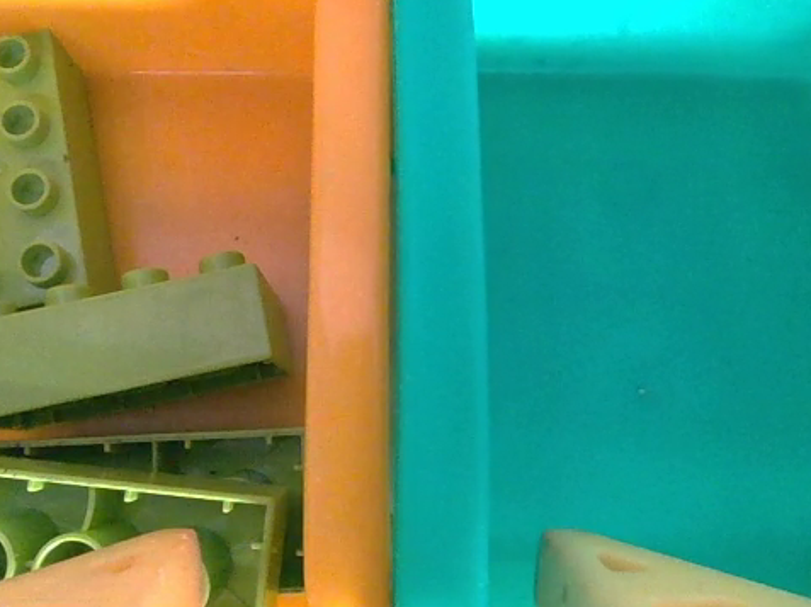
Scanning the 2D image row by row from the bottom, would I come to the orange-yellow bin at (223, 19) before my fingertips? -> no
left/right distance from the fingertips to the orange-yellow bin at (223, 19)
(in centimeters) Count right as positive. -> -3.2
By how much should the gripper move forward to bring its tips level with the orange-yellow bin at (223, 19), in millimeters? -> 92
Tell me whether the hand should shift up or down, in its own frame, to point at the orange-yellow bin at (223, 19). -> up
